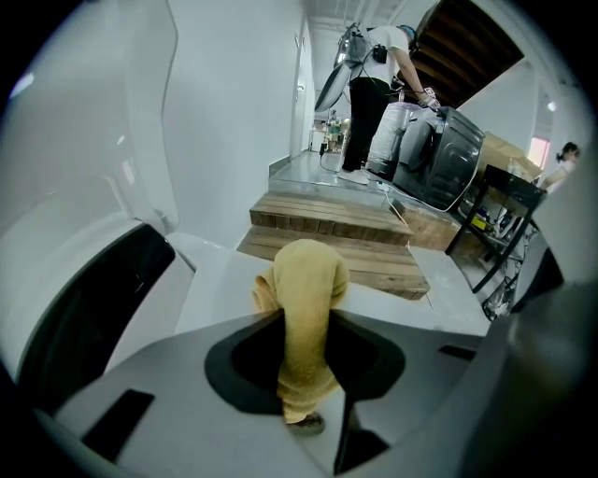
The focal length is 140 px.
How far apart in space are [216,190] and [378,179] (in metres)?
1.70

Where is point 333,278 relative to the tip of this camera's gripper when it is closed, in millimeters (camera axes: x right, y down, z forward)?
(16, -26, -14)

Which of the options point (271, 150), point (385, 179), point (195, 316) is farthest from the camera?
point (385, 179)

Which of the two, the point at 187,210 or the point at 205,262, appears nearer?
the point at 205,262

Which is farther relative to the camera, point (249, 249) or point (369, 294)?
point (249, 249)

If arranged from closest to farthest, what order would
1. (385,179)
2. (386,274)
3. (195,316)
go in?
1. (195,316)
2. (386,274)
3. (385,179)

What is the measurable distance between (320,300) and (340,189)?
1.03 metres

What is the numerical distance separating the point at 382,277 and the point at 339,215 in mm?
424

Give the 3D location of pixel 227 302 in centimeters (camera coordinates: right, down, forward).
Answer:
(-5.5, 4.8, 9.8)

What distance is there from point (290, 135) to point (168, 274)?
1827mm

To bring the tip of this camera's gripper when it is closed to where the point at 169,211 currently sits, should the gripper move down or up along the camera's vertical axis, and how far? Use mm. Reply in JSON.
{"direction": "up", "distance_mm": 82}

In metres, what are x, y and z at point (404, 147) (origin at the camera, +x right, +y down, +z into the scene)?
(1.135, -1.013, 1.142)

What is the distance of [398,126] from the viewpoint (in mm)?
1195

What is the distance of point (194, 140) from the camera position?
287 millimetres

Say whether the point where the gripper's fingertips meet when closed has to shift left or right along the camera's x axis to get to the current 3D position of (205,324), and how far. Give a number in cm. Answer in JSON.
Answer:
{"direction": "left", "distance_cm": 7.4}

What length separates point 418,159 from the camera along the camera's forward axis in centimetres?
92.6

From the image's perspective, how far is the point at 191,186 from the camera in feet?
1.07

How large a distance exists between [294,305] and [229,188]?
0.58 m

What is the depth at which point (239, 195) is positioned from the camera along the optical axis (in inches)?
24.64

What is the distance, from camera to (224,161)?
454 millimetres

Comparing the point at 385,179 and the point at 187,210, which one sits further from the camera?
the point at 385,179

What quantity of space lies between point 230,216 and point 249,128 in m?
0.45

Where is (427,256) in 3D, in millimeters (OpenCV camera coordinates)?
(1016, 124, 882)

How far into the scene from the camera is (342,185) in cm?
101.9

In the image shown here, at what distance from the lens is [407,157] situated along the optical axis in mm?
1087

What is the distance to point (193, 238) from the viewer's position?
0.394 feet

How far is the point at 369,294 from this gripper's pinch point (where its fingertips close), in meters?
0.07
